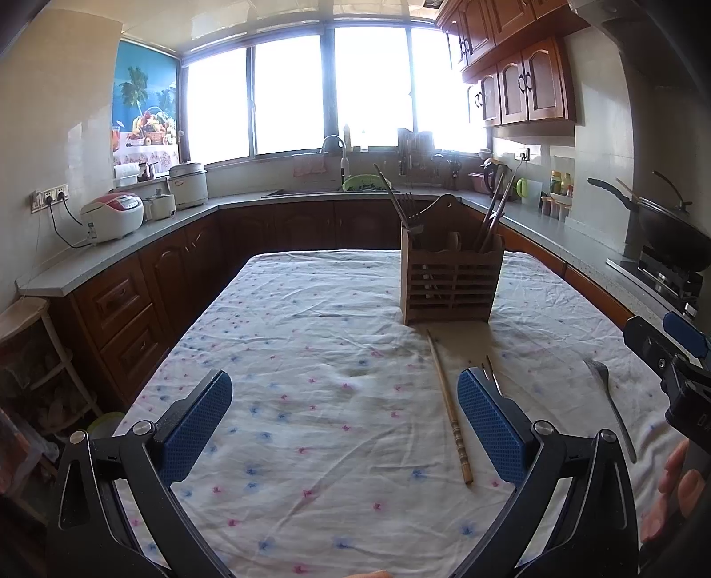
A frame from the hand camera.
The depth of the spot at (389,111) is 1803 mm.
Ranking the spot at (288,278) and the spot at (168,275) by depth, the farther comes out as the spot at (168,275).
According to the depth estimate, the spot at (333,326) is 401 mm from the camera.
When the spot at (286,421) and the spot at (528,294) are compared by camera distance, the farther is the spot at (528,294).
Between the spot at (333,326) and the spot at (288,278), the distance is 206 mm.
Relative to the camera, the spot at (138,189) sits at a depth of 1326 mm.
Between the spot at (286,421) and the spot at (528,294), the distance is 492 mm.
